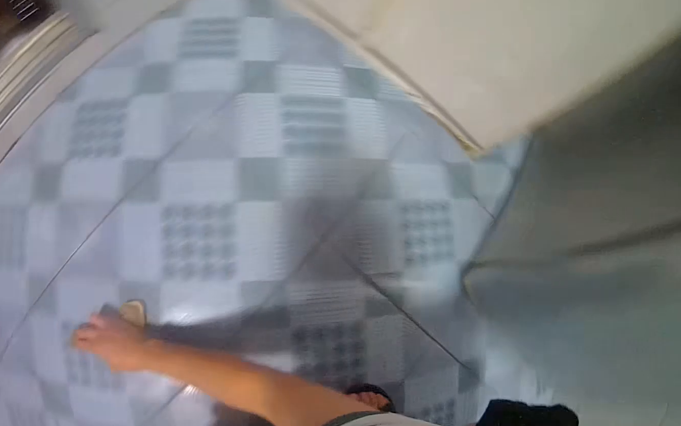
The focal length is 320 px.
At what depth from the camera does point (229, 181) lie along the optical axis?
52.3cm

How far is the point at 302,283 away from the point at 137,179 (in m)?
0.348

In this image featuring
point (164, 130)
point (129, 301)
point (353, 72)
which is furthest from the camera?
point (353, 72)

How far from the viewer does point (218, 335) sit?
1.508 feet

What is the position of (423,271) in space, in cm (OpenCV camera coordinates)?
(16.8, 11.7, 61.1)

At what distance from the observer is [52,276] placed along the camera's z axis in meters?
0.381

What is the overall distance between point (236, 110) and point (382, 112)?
29.3cm

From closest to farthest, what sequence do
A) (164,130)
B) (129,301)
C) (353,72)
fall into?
(129,301)
(164,130)
(353,72)

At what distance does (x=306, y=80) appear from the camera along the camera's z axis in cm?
60.0

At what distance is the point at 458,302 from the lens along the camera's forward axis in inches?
24.31

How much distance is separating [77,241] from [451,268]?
73.6 centimetres

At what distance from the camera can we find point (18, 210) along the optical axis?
0.364m

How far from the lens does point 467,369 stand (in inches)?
23.50

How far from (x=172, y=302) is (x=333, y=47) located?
0.605 m

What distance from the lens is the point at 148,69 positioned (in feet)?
1.666

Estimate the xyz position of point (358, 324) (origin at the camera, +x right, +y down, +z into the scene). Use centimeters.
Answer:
(3.6, 20.0, 54.3)

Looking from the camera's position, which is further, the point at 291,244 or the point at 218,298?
the point at 291,244

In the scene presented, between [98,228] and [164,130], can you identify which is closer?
[98,228]

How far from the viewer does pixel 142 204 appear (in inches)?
18.58

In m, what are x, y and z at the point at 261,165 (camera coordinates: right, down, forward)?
(-0.140, -0.084, 0.542)

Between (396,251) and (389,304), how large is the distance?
4.02 inches

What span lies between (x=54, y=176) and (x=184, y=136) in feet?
0.919
